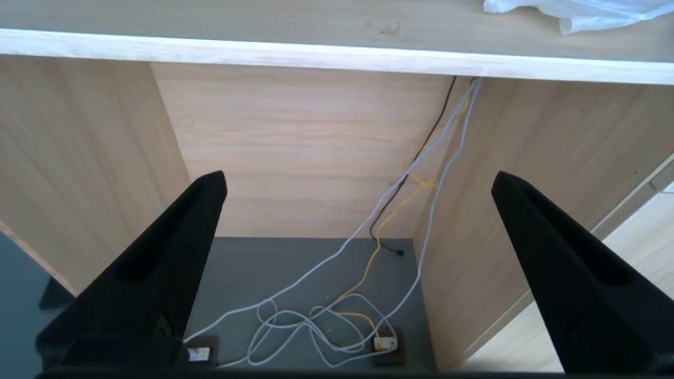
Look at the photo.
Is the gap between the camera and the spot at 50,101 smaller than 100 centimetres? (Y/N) Y
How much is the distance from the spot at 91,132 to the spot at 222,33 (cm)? Close to 46.9 centimetres.
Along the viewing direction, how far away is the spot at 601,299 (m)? Close to 0.080 metres.
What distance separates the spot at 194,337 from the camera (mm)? Approximately 1029 millimetres.
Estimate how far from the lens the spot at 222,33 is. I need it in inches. 9.2 inches, roughly.
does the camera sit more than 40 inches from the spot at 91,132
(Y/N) N
